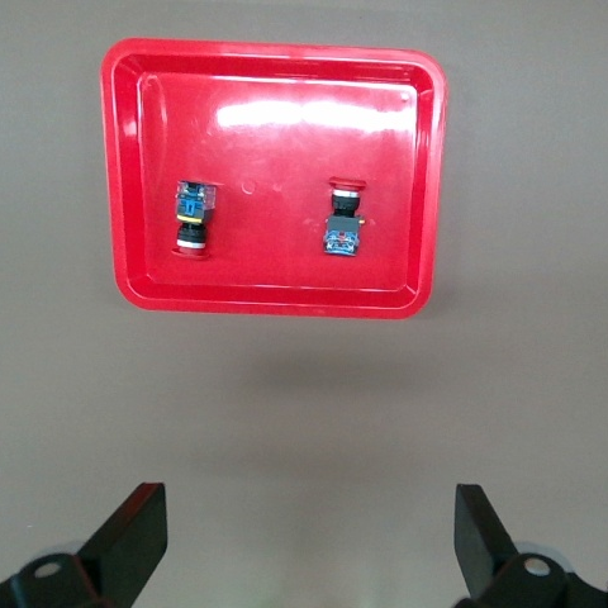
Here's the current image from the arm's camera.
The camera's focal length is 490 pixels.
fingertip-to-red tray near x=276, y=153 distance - 41.5 cm
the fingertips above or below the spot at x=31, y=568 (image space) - above
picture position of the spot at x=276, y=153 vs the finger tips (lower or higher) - higher
